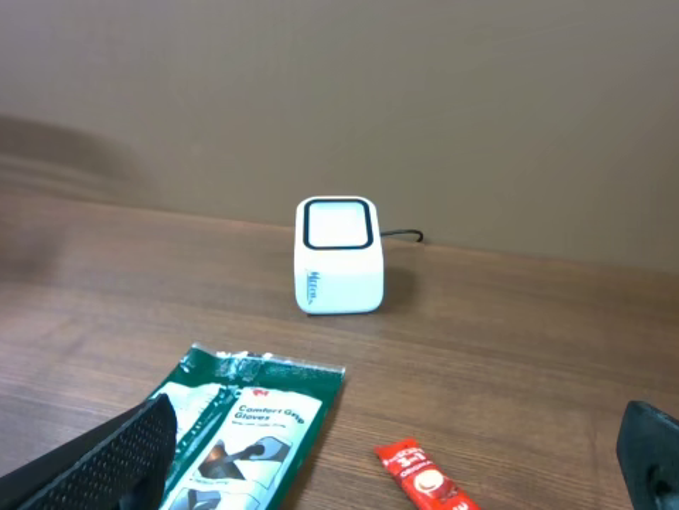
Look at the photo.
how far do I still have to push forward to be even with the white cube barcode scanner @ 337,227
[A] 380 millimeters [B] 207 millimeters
[A] 380 millimeters
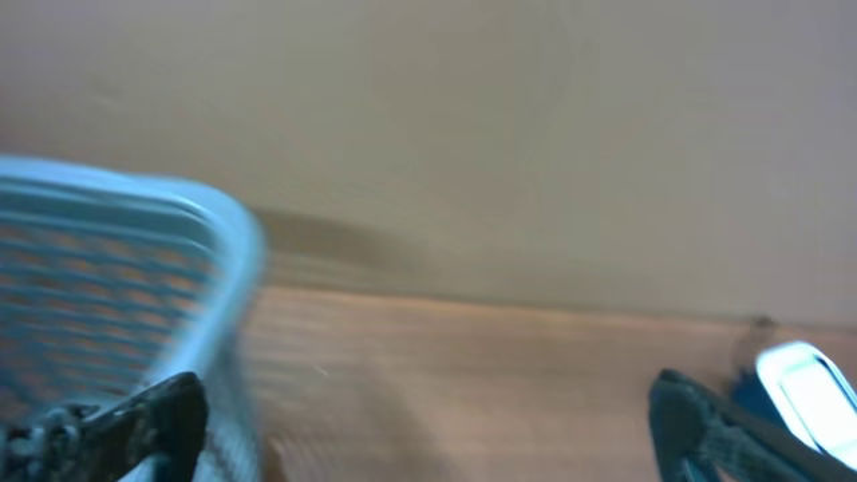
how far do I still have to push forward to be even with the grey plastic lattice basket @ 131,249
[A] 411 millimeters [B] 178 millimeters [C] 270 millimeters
[B] 178 millimeters
